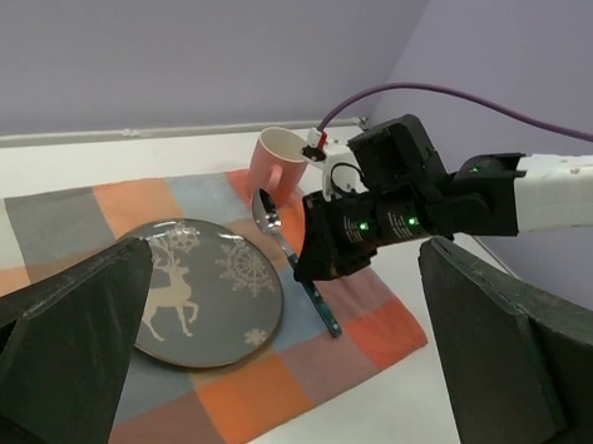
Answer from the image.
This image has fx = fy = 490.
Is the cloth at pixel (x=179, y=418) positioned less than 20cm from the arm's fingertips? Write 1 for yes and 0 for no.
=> 0
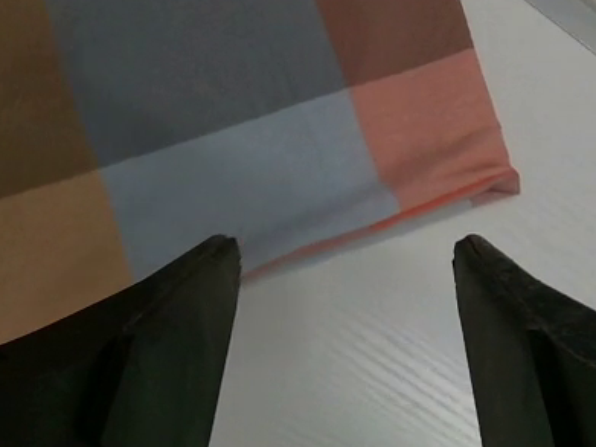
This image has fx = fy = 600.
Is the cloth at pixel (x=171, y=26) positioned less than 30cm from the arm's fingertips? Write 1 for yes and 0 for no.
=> 1
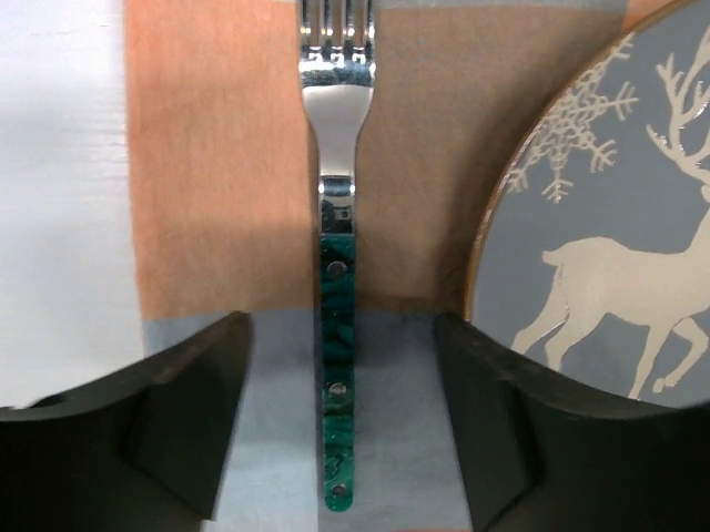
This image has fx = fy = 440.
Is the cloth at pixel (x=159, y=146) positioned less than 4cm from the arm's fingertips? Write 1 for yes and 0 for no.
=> 0
